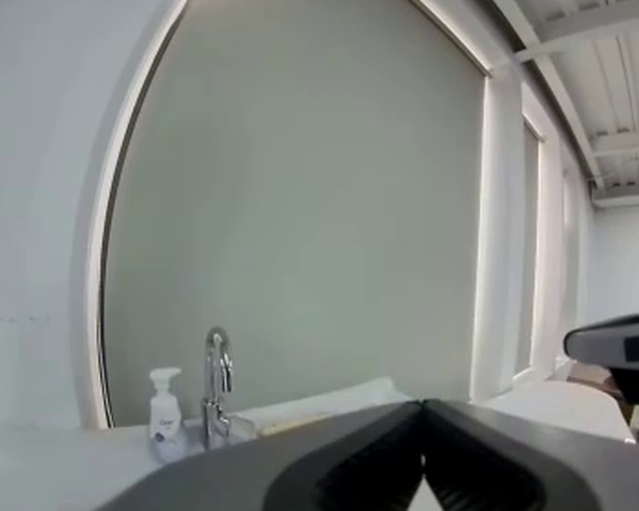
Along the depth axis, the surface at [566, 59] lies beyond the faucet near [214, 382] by 0.8 metres.
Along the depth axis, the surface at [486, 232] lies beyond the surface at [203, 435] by 0.8 metres.
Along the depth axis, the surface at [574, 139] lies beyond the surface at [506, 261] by 0.8 metres.
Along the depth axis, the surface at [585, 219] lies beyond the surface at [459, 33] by 0.9 metres.
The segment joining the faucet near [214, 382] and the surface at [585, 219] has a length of 3.6 metres.
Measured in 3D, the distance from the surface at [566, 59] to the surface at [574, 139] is 1.1 metres.
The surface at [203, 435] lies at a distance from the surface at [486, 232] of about 1.5 metres.
